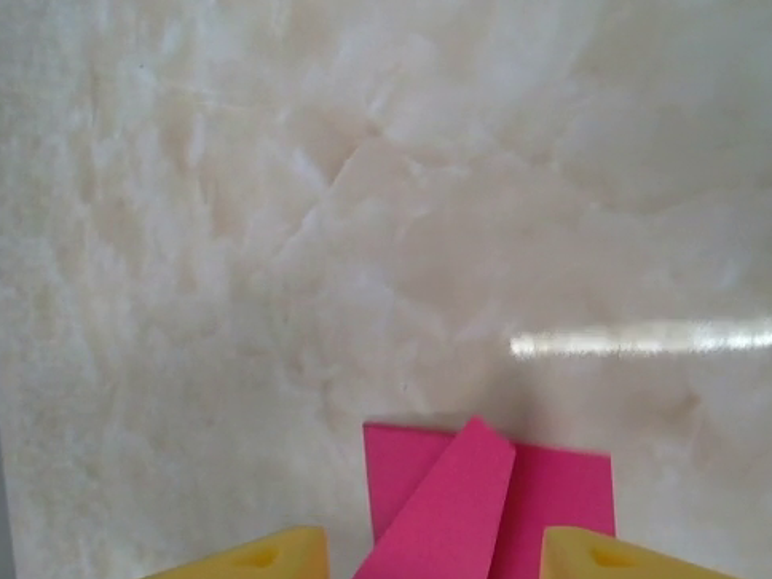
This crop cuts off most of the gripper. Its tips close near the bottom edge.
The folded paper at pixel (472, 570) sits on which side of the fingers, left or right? right
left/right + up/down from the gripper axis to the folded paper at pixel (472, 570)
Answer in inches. right by 0.5 in and down by 3.0 in
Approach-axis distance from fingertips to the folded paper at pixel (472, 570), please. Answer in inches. approx. 2.6 in
